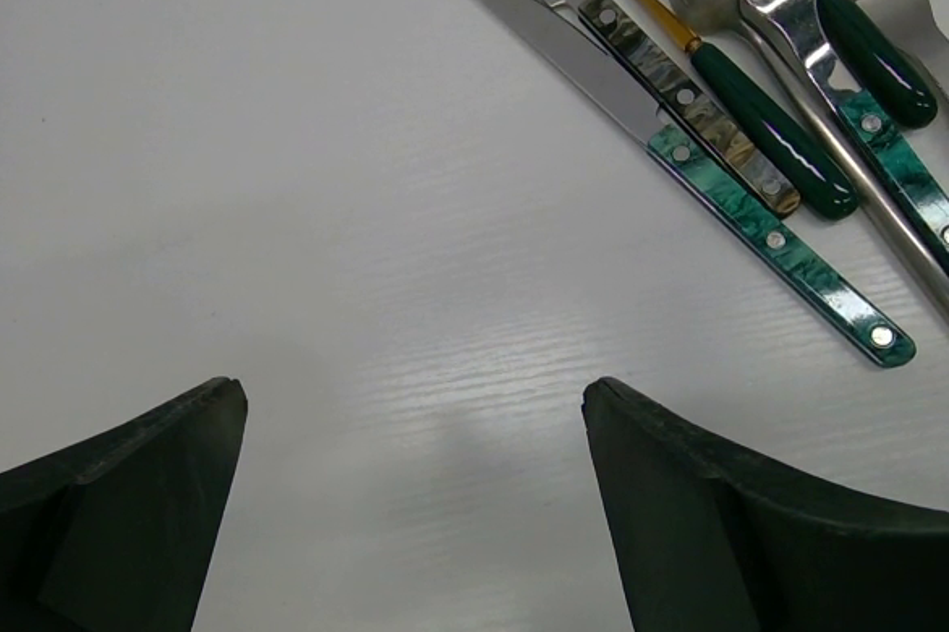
How far across, left or right, is the brown-handled knife seen at (690, 99) from the jaws? (Unit: mm)
right by 102 mm

Along the gripper's pointing direction, how far is the fingertip plane from the silver fork seen at (795, 42)? (Unit: mm)
about 135 mm

What forward advance puts the fingertips level with the brown-handled knife seen at (690, 99)? (Unit: mm)
about 130 mm

distance from camera to the green marbled knife seen at (771, 237)? (Unit: mm)
about 223 mm

